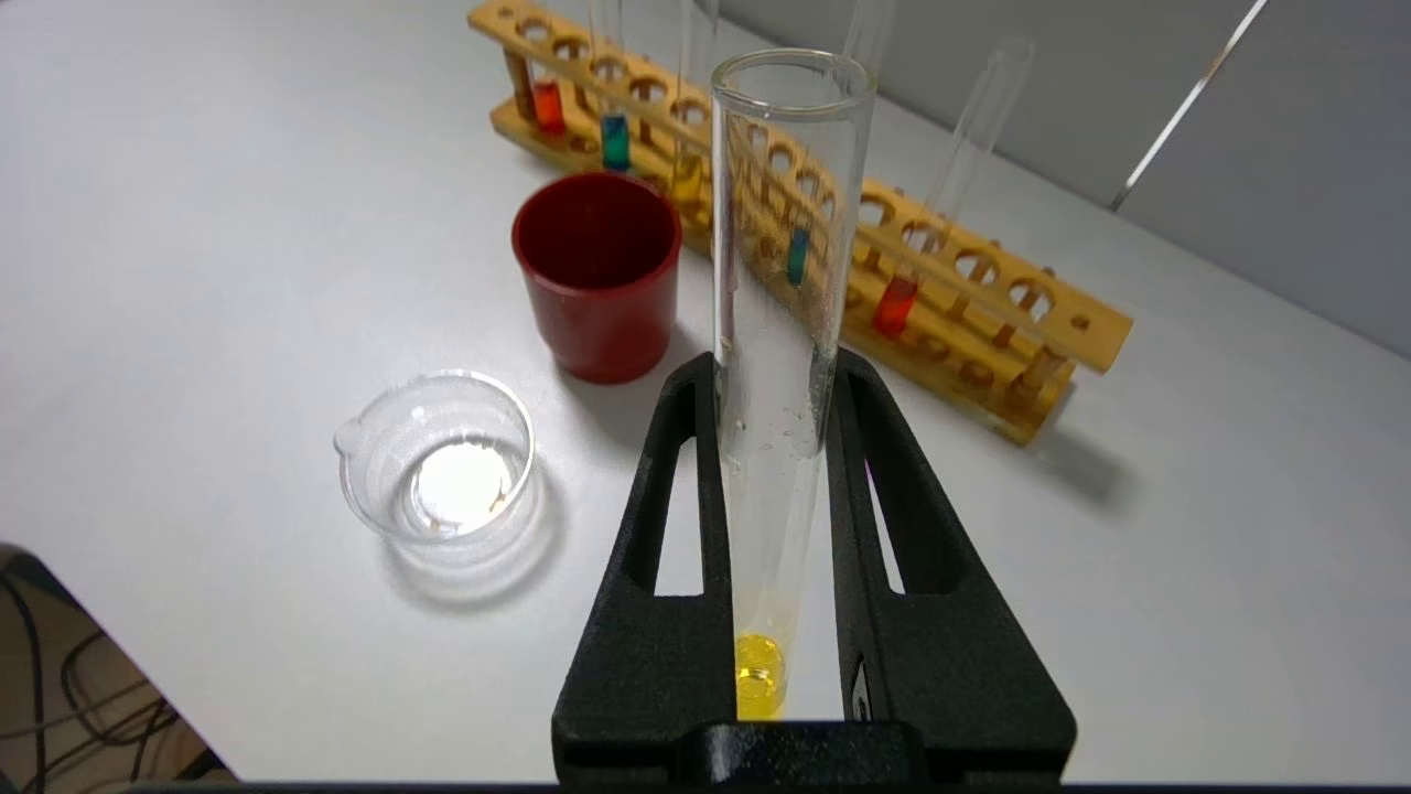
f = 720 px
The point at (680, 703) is 23.9 cm above the tabletop.
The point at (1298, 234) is 4.6 cm above the tabletop.
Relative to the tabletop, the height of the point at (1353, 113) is 11.9 cm.
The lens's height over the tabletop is 34.5 cm.
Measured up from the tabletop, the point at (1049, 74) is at 7.0 cm.
